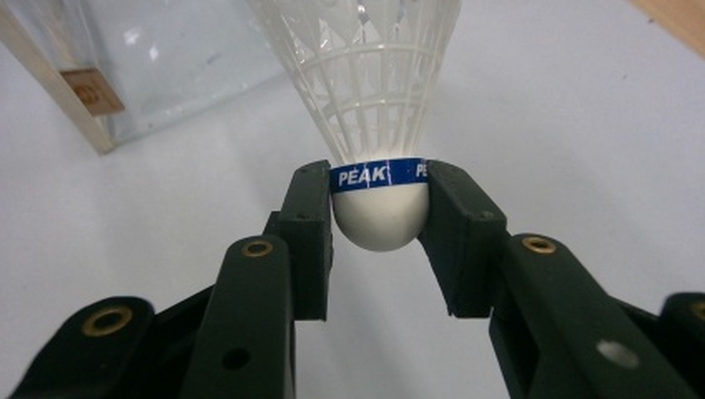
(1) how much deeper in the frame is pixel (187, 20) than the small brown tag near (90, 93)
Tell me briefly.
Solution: By about 7.5 cm.
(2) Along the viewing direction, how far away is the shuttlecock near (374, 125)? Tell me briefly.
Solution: Looks like 9.8 cm.
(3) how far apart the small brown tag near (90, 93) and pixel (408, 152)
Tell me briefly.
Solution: I get 19.0 cm.
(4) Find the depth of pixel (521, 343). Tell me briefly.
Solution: Looks like 6.9 cm.
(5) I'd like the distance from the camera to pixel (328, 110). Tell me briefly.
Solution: 9.8 cm or so.
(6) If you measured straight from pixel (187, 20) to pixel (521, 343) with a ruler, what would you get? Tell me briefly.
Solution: The distance is about 30.2 cm.
